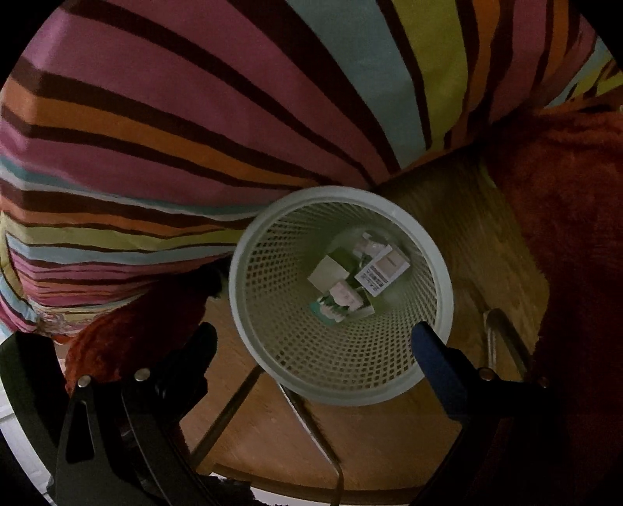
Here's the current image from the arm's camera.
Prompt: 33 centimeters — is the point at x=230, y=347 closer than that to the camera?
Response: no

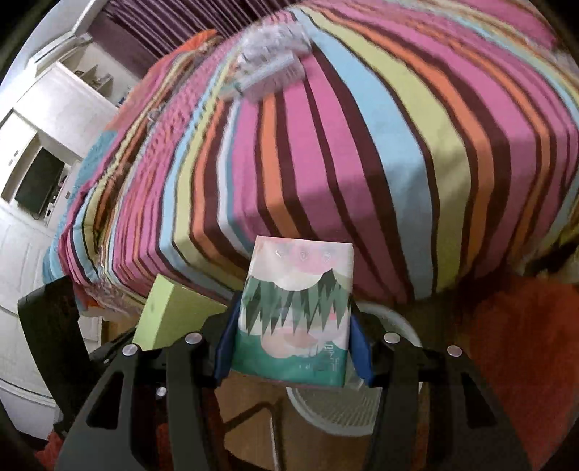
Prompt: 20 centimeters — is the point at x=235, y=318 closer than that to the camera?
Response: yes

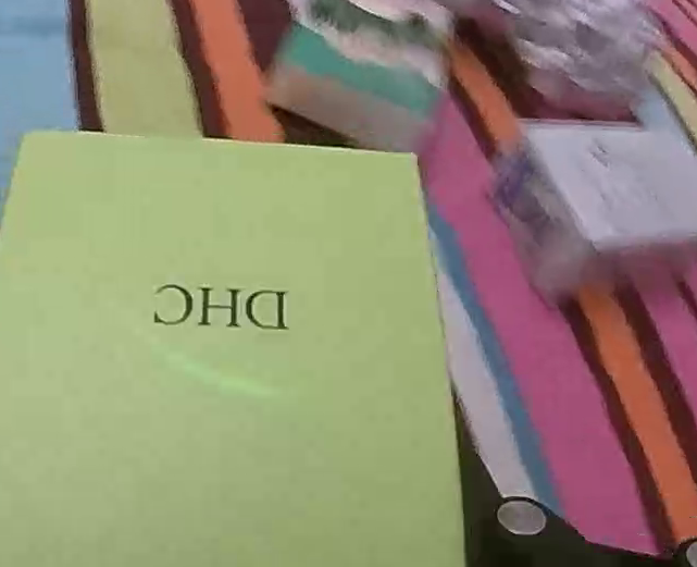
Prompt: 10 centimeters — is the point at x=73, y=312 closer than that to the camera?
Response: yes

